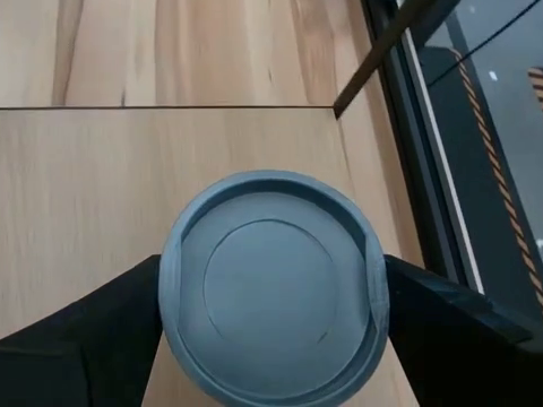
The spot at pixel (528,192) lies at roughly 138.2 cm from the camera.
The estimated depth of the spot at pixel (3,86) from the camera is 23.2 cm.
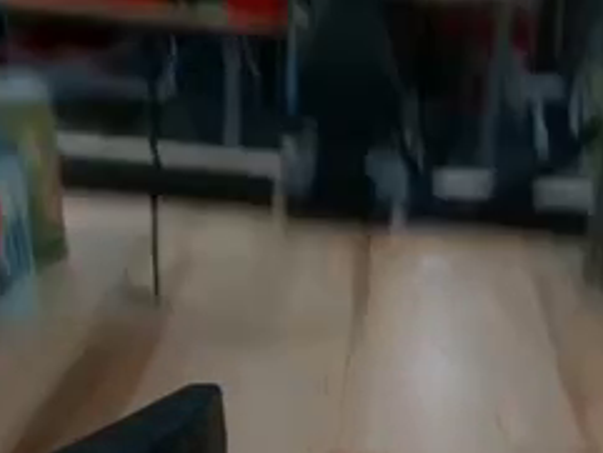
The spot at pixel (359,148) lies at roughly 73.9 cm from the camera.
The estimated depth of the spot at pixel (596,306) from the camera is 57.4 cm.
